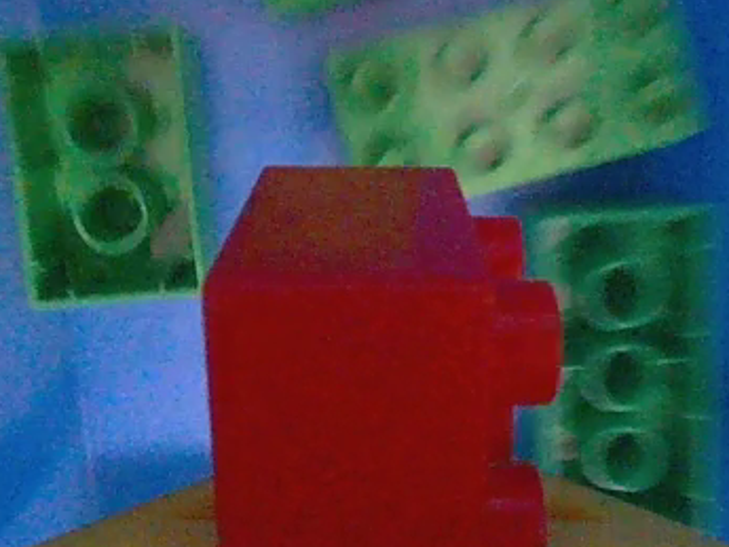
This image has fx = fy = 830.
The red plastic brick seen at (360, 427) sits 5.8 cm from the camera.
From the look of it, the surface at (592, 17) is 14.1 cm from the camera.
Seen from the camera, the surface at (618, 231) lies at a depth of 15.2 cm.
In camera coordinates, the surface at (64, 543) has a depth of 7.4 cm.
Between the red plastic brick seen at (360, 427) and the surface at (64, 543), the distance is 3.3 cm.
